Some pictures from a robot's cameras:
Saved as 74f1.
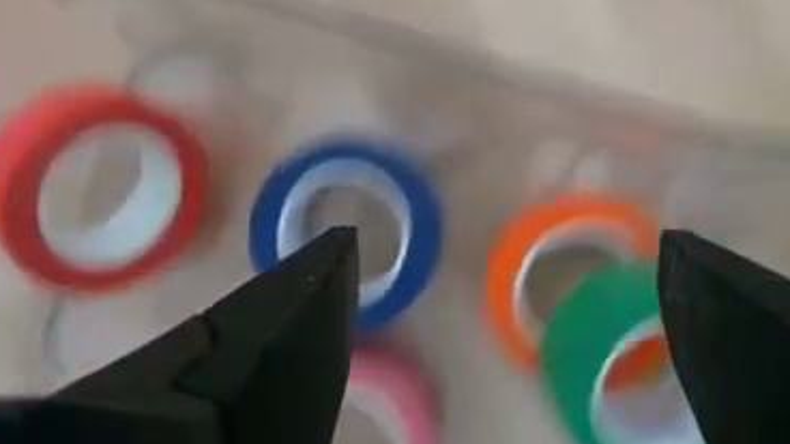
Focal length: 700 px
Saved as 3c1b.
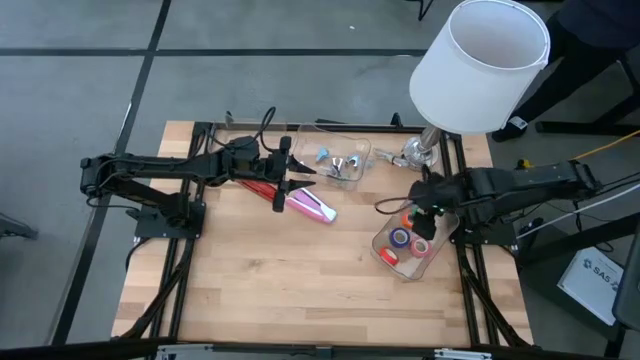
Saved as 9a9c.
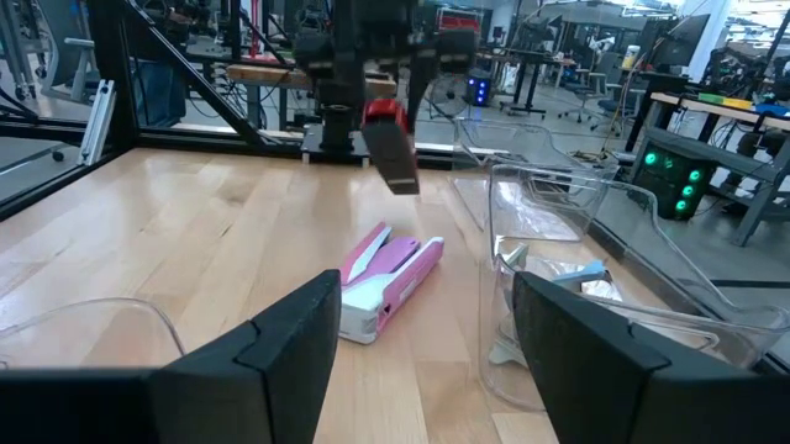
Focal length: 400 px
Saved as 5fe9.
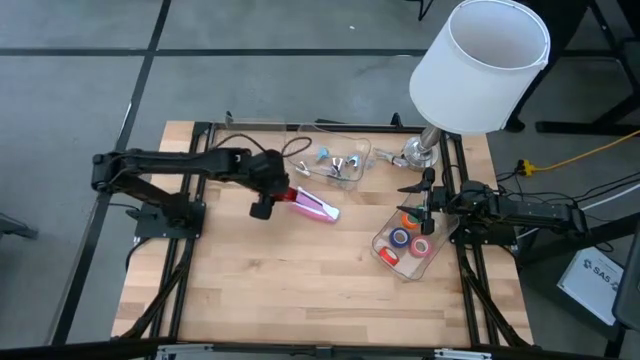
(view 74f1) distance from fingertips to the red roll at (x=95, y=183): 19.8 centimetres
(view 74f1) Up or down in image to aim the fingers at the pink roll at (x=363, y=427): down
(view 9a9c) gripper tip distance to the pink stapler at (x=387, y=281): 23.1 centimetres
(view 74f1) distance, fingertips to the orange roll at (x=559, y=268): 11.8 centimetres
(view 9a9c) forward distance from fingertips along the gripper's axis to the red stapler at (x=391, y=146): 31.9 centimetres
